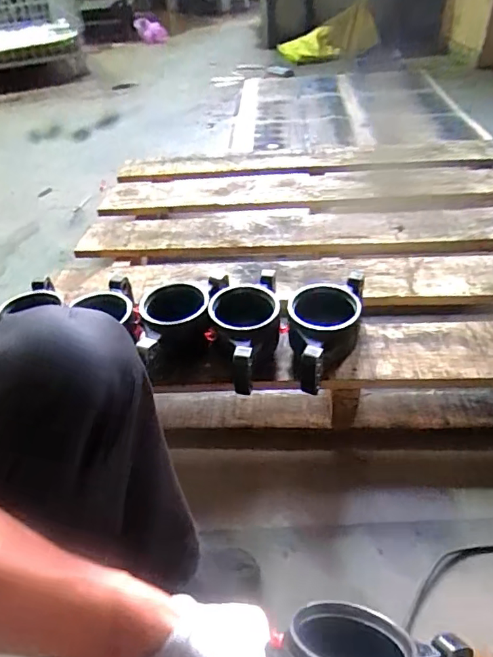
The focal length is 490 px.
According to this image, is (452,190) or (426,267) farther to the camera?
(452,190)

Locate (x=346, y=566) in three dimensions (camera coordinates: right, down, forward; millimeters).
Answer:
(142, 337, 701)

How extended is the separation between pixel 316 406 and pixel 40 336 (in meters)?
0.609

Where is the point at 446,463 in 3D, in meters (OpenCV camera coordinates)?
(0.332, 0.225, 0.823)

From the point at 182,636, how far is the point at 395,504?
505 mm

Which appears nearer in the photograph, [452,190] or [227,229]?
[227,229]

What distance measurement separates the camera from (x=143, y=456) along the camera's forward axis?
0.496 metres

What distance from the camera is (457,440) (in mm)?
837

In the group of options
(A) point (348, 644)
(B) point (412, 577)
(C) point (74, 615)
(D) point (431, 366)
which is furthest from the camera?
(D) point (431, 366)

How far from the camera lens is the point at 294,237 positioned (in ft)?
3.860

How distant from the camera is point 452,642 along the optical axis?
0.467 m

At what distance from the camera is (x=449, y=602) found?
660mm

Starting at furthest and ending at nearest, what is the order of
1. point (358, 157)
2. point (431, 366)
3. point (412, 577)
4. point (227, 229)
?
point (358, 157), point (227, 229), point (431, 366), point (412, 577)

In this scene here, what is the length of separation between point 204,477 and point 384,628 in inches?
16.38

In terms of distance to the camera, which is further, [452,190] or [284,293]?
[452,190]

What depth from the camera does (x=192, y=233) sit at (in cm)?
122.6

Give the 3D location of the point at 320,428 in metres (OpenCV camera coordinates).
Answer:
(0.129, 0.174, 0.862)

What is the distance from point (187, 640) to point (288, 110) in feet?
8.199

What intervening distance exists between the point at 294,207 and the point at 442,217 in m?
0.387

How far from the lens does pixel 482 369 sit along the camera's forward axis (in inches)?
31.73

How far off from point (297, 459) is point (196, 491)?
0.180 m

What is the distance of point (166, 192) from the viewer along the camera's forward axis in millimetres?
1376

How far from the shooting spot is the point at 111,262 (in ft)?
3.721
